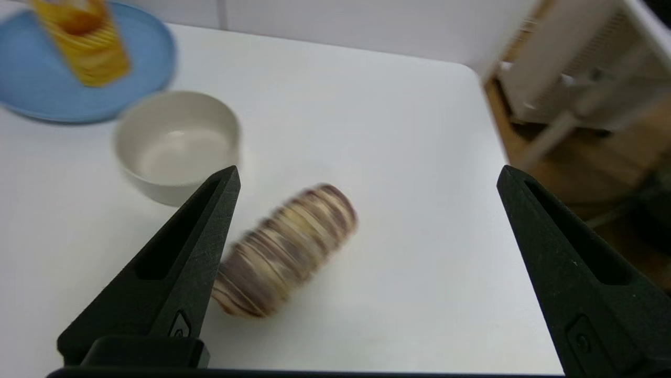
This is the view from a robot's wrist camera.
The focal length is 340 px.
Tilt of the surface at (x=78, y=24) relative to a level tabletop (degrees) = 78
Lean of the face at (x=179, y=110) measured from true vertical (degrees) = 10
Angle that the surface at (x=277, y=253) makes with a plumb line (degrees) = 88
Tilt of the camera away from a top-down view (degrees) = 34
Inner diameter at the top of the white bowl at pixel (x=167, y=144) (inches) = 4.2
